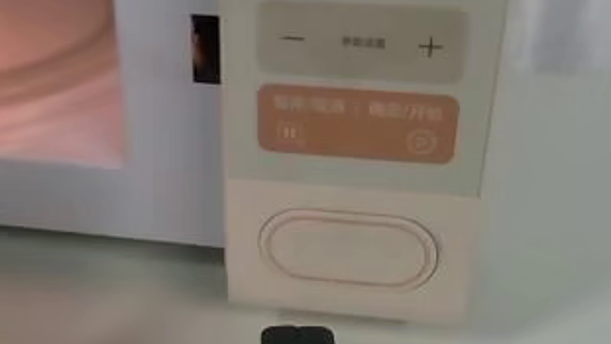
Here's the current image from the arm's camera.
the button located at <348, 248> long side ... 5.7 cm.
